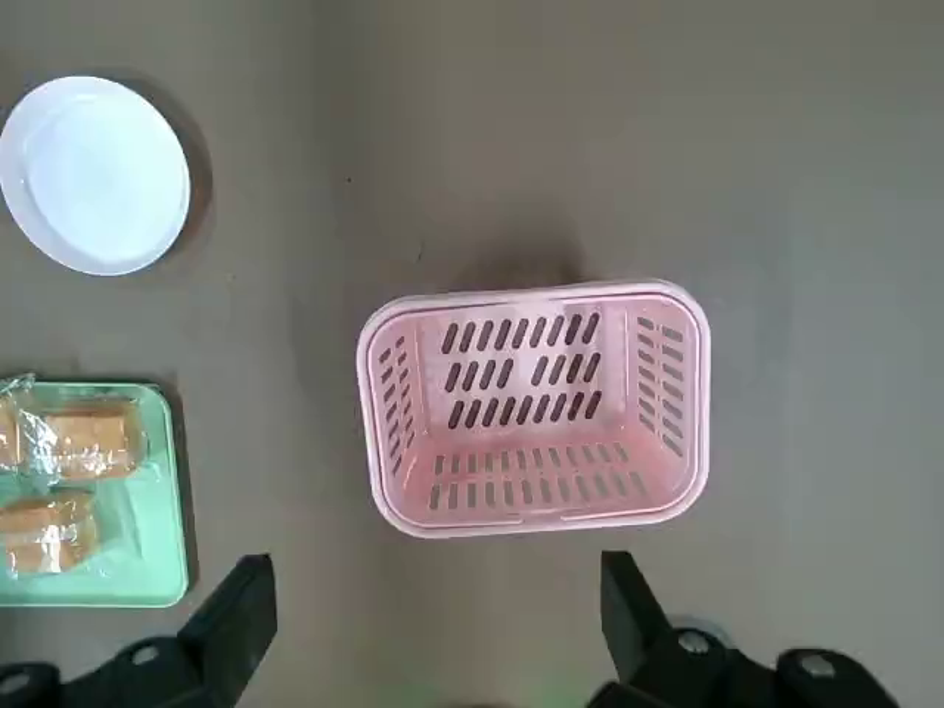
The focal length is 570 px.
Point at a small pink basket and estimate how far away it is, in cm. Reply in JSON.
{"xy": [525, 409], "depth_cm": 61.2}
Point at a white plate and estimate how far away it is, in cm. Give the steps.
Pixel: (93, 162)
Edges: (95, 78), (95, 273)
Span in pixels = 273 − 78 = 195 px
Actual span ≈ 18.5 cm
Depth = focal length × actual span / span in pixels = 570 × 18.5 / 195 = 54.1 cm
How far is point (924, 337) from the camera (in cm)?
58.7
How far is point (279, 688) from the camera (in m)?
0.686
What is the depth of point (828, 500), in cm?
62.6
